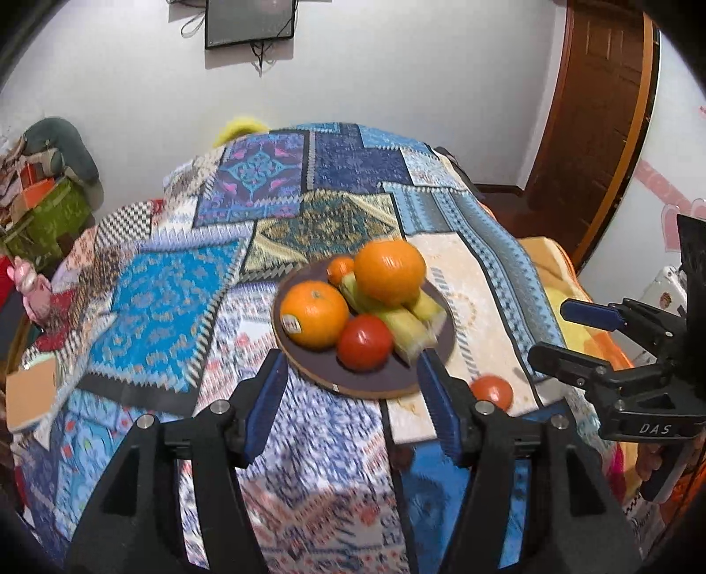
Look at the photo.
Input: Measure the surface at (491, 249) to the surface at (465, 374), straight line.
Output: 20.4 cm
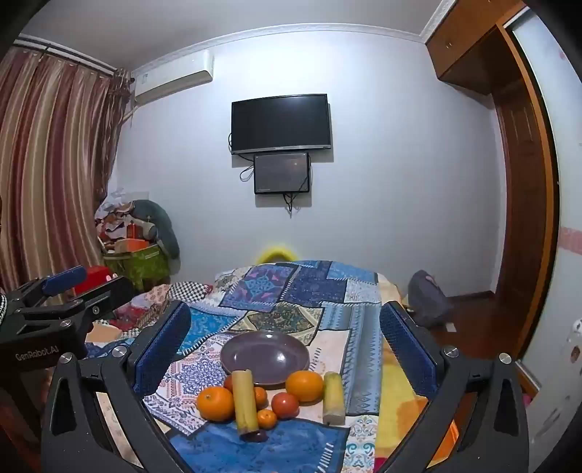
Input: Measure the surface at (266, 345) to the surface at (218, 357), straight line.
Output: 12.0 cm
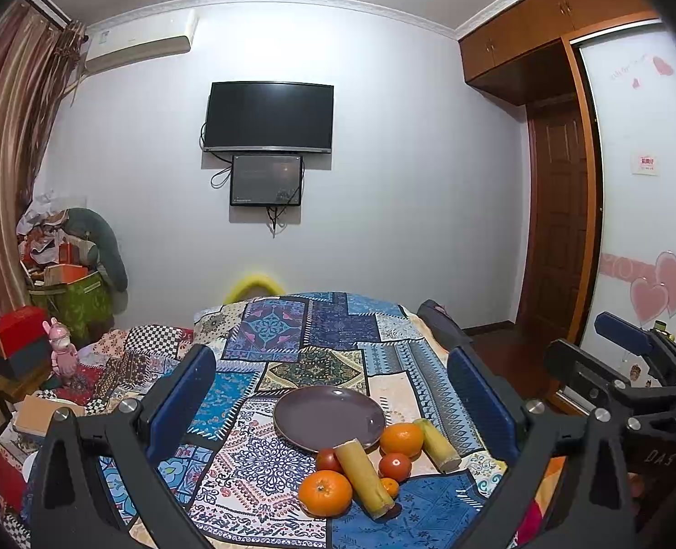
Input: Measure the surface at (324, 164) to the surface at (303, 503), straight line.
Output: 160.0 cm
